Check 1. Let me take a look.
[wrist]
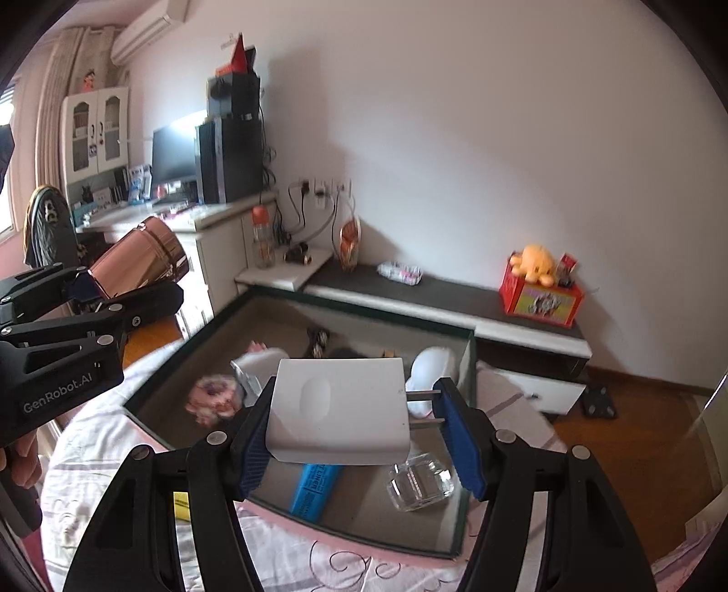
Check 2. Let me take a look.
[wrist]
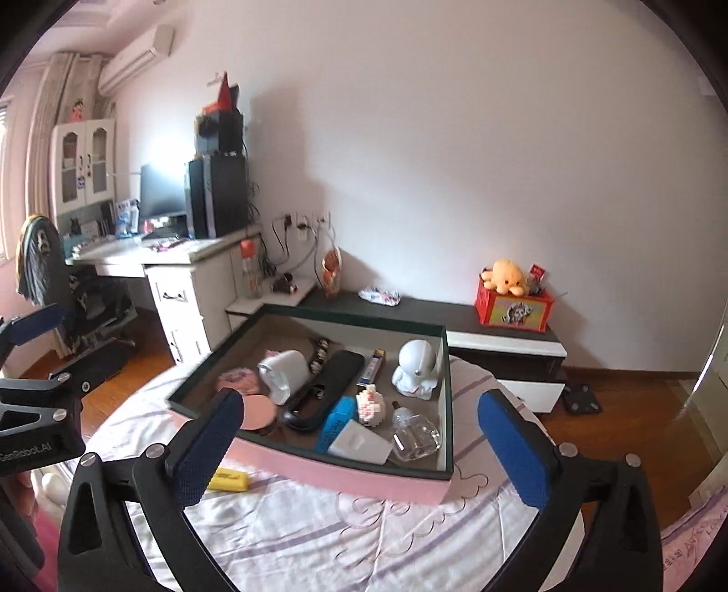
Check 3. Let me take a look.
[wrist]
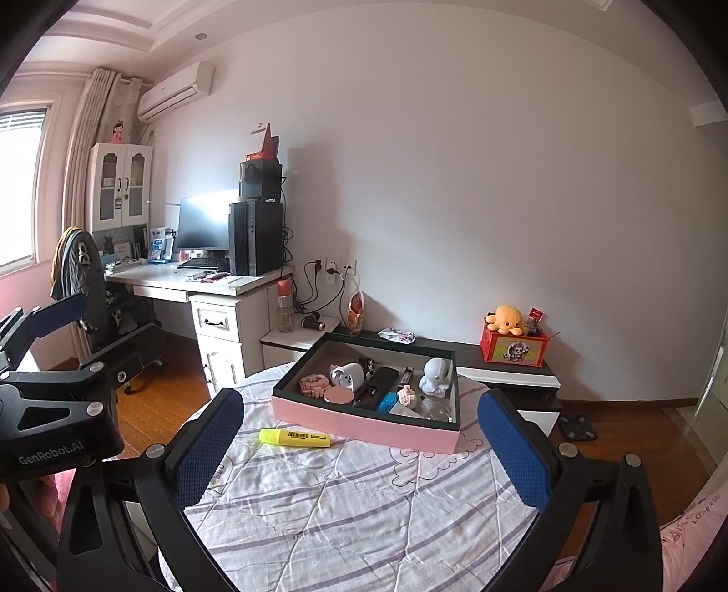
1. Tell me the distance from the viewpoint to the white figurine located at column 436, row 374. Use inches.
About 18.6 in
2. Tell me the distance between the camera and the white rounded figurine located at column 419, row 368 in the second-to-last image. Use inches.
About 11.9 in
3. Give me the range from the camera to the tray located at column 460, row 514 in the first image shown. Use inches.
About 5.3 in
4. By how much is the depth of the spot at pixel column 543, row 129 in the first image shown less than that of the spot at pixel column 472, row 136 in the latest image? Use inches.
15.9 in
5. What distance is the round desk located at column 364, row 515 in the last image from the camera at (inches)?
About 10.2 in
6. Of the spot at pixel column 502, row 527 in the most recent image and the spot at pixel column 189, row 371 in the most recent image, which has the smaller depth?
The spot at pixel column 502, row 527 in the most recent image
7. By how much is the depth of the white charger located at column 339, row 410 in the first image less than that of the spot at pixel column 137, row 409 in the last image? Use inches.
45.0 in
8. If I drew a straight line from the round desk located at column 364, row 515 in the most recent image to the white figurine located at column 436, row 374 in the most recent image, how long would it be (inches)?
About 10.9 in
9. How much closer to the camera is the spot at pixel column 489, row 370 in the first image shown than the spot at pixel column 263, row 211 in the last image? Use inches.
37.4 in
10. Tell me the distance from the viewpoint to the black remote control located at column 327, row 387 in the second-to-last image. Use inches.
About 12.7 in
